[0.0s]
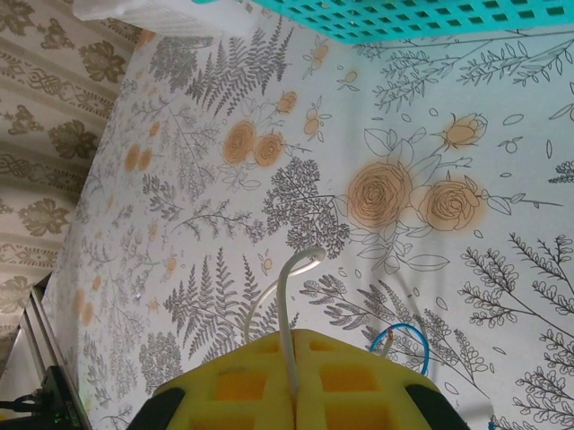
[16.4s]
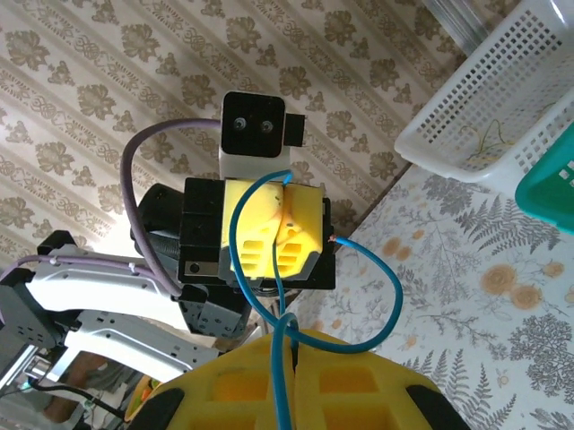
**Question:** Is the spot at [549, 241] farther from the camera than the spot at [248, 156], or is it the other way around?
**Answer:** The spot at [549, 241]

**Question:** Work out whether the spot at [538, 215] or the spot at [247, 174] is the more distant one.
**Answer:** The spot at [538, 215]

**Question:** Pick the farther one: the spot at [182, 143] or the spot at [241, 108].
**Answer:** The spot at [182, 143]

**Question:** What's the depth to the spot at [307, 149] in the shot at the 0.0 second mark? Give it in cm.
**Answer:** Approximately 25 cm

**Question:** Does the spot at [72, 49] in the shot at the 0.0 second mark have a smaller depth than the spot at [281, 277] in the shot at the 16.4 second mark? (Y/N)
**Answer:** N

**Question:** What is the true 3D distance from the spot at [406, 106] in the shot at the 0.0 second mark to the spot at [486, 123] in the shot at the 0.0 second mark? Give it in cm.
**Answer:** Approximately 5 cm

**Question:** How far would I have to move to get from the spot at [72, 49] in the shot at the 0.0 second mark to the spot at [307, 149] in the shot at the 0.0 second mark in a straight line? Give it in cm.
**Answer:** Approximately 52 cm

